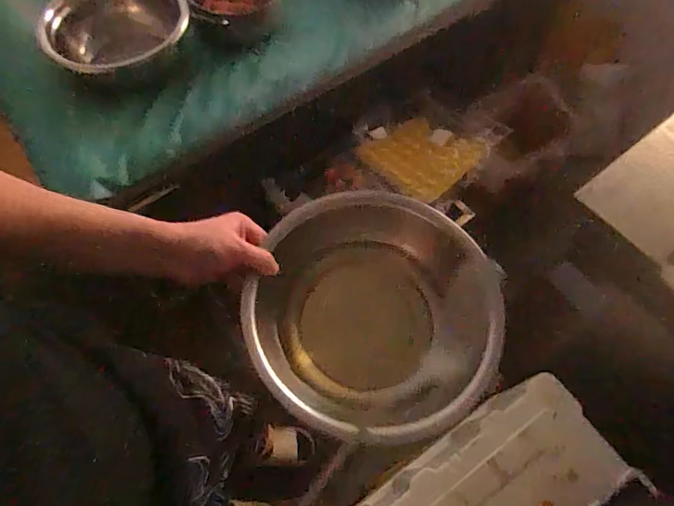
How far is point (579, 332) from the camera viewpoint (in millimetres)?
785

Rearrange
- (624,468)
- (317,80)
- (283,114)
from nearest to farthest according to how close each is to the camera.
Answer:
(624,468) < (317,80) < (283,114)

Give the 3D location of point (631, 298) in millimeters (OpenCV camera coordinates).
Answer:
(464, 72, 702)

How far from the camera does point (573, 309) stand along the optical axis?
2.582 ft

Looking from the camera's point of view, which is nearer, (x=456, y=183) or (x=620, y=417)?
(x=620, y=417)

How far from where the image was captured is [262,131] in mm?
1250

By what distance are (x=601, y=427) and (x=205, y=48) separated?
1176 millimetres

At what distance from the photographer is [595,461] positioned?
0.74 meters

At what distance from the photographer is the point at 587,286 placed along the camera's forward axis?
751mm

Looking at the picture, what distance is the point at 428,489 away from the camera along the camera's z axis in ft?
2.42

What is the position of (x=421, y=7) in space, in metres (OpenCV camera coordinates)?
(0.235, -0.680, 1.235)

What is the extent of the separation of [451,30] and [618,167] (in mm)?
771

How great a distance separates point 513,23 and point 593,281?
0.90m

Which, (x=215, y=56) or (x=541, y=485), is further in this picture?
(x=215, y=56)

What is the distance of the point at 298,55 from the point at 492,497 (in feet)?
3.25

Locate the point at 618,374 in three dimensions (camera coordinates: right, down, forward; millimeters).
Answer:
(477, 205, 753)

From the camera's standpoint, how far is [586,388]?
78.4 centimetres

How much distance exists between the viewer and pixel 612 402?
29.89 inches

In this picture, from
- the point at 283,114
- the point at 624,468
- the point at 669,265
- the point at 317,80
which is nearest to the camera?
the point at 669,265

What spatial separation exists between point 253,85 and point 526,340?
2.890 feet

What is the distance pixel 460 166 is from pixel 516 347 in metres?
0.64

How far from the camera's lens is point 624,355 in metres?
0.74

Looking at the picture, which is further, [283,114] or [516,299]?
[283,114]
